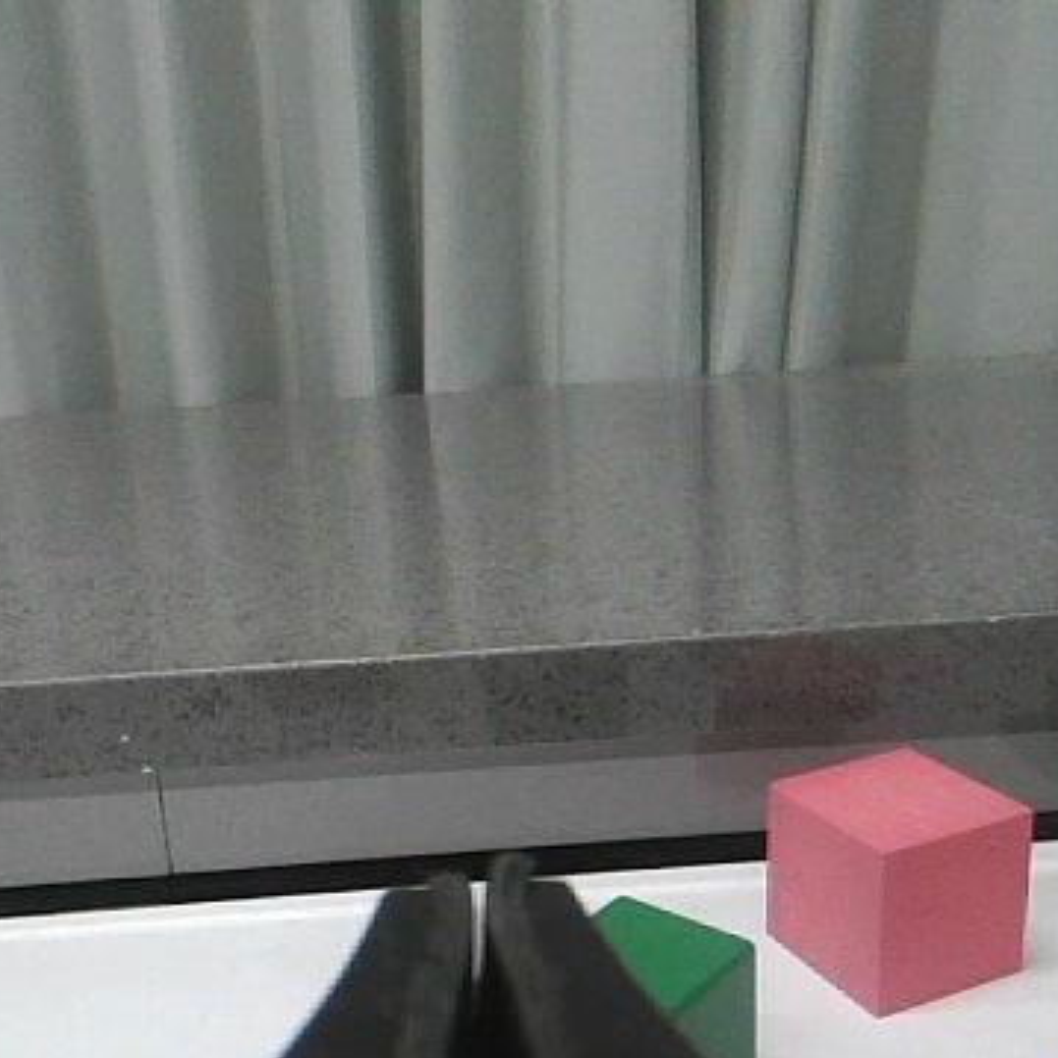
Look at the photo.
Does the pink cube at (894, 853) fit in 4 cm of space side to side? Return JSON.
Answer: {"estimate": false}
